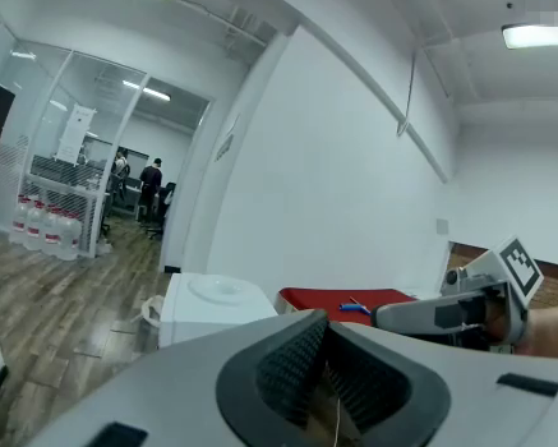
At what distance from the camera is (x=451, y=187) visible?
184.3 cm

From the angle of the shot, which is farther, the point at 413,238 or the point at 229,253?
the point at 413,238

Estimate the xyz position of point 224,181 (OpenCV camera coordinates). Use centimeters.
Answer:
(-25.7, -19.1, 89.7)

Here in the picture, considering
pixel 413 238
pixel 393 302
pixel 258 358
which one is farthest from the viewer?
pixel 413 238

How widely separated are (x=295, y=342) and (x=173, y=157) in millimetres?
6073

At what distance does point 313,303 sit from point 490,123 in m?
3.241

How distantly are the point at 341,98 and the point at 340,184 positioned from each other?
52.4 cm

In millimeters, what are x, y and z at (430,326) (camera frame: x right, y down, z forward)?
(124, 89, 116)

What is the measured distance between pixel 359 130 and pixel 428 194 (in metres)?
1.247

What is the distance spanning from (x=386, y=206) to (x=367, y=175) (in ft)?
1.076

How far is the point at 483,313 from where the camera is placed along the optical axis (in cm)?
9.9

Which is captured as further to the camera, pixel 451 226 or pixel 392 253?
pixel 451 226

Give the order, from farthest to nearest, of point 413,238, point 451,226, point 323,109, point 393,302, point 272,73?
point 451,226
point 413,238
point 393,302
point 323,109
point 272,73

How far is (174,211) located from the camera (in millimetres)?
2424

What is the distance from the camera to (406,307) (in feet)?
0.431

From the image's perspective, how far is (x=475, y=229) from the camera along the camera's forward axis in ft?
5.003

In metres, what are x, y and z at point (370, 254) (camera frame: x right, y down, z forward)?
(0.667, 0.232, 1.277)

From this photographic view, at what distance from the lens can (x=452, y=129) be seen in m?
1.691

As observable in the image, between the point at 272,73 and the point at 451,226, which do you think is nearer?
the point at 272,73

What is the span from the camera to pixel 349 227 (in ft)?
3.735

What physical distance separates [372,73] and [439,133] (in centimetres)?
125.4

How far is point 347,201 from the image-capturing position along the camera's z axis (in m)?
1.105

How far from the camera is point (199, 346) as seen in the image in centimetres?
7.3
